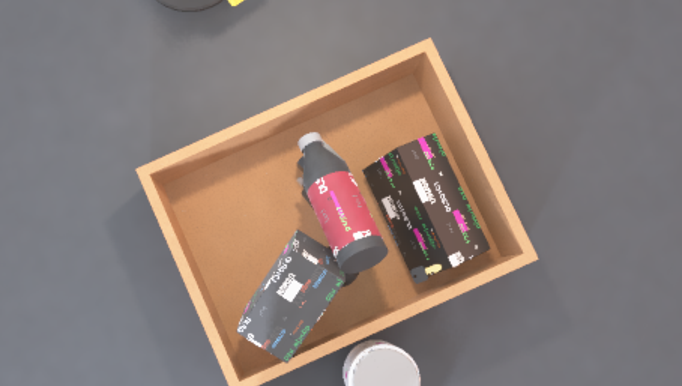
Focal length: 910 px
1. Could you estimate how far the jar at (382, 379) is from the camera? Roughly is fine.
Somewhere near 1076 millimeters.
2. Please determine whether the surface at (280, 182) is closer to the camera than the surface at (352, 218).
no
3. Compute the depth of the surface at (370, 260) in camera coordinates. Roughly is fine.
Looks like 1079 millimeters.
4. How far off is the surface at (352, 218) from the jar at (382, 379)? Roughly is fine.
191 millimeters or so.
5. Looking at this photo, what's the depth of the surface at (439, 83)? Roughly is fine.
Roughly 1143 millimeters from the viewpoint.
